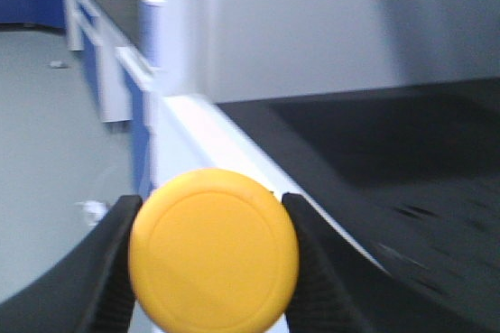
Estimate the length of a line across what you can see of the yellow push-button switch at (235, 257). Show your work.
Actual span: about 3.8 cm
Edges: (129, 257), (299, 257)
Span in pixels = 299 - 129 = 170 px
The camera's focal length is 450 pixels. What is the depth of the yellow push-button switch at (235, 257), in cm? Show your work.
Distance from the camera = focal length * actual span / span in pixels = 450 * 3.8 / 170 = 10.1 cm
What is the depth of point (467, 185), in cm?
58.4
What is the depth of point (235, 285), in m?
0.098
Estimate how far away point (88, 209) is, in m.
1.916
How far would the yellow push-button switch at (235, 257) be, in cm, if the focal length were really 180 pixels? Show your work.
Distance from the camera = focal length * actual span / span in pixels = 180 * 3.8 / 170 = 4.0 cm
